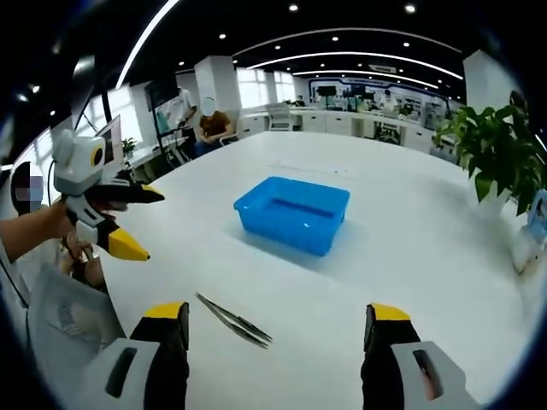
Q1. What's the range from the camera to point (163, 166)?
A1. about 2.133 meters

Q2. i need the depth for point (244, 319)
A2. about 0.190 meters

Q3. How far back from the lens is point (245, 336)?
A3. about 0.170 meters

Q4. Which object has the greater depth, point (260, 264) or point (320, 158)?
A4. point (320, 158)

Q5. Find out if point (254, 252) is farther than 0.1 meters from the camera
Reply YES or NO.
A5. YES

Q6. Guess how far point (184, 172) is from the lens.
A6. about 0.669 meters

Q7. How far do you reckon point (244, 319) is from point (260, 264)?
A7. about 0.088 meters

